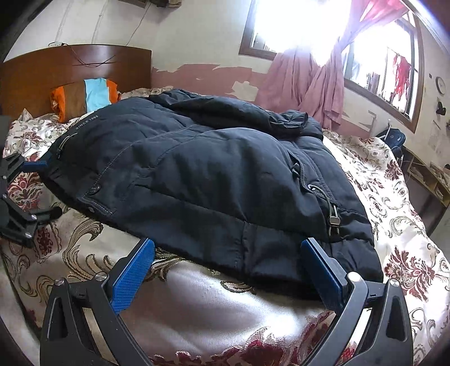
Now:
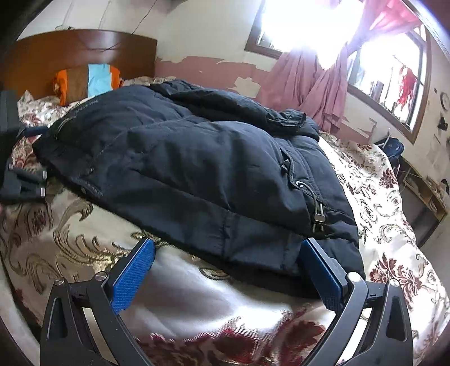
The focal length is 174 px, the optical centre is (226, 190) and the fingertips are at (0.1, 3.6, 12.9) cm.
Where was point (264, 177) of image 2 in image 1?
[277, 184]
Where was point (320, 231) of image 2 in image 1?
[335, 233]
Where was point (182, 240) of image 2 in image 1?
[200, 257]
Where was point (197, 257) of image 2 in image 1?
[217, 271]
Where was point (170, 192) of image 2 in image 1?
[183, 207]
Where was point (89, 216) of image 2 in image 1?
[100, 236]
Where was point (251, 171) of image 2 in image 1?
[263, 179]
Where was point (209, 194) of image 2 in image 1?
[224, 207]
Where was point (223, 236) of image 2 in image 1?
[241, 248]
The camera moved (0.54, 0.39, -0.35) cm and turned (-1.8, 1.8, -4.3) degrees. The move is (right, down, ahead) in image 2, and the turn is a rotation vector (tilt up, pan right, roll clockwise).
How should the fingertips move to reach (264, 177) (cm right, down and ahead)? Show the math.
In image 1: (277, 184)
Lens distortion: small
Without the rotation = (277, 184) rotated by (1.8, -1.8, 4.3) degrees = (272, 182)
Shift in x = 272 - 264 = 8 px, too small to triangulate
Depth by eye ≈ 13.9 cm
Right of the camera = (x - centre x) * depth / focal length = (264 - 226) * 13.9 / 174 = 3.0 cm
Down from the camera = (y - centre y) * depth / focal length = (177 - 190) * 13.9 / 174 = -1.0 cm
Offset = (right, down, depth) - fingertips = (3.0, -1.0, 13.9) - (0.1, 3.6, 12.9) = (2.9, -4.6, 1.0) cm
Would the fingertips close on that exact spot? no
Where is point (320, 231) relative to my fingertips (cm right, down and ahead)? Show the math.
In image 1: (335, 233)
Lens distortion: too large to triangulate
Depth by eye ≈ 13.0 cm
Right of the camera ≈ 8.0 cm
Down from the camera ≈ 3.5 cm
Offset = (right, down, depth) - fingertips = (8.0, 3.5, 13.0) - (0.1, 3.6, 12.9) = (7.9, -0.1, 0.1) cm
Would the fingertips close on that exact spot? no
